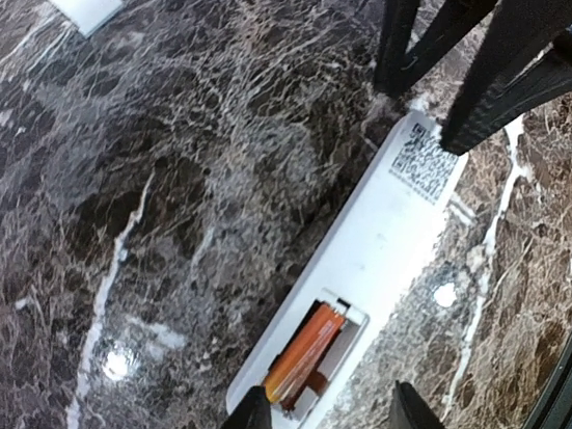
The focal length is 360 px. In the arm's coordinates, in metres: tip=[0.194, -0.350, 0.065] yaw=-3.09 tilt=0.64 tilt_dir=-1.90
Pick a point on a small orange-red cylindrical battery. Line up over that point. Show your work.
Small orange-red cylindrical battery: at (289, 373)
Spot straight below the gripper: (308, 371)
Gap right in the image ≈ -0.007 m
Gap up in the image ≈ -0.001 m
Image right, in the arm's axes = (cos(yaw), sin(yaw)) = (cos(-3.09), sin(-3.09)) = (-0.999, -0.052)
Image up, in the arm's axes = (-sin(yaw), cos(yaw)) = (0.052, -0.999)
Move = gap right · image right + gap up · image up = -0.007 · (-0.999, -0.052) + (-0.001) · (0.052, -0.999) = (0.007, 0.001) m
Goal = tip + move = (0.194, -0.350) + (0.007, 0.001) = (0.201, -0.349) m
Length of the move = √(0.007² + 0.001²) = 0.007 m
Lined up already (within 0.02 m)? 0.007 < 0.02, so yes
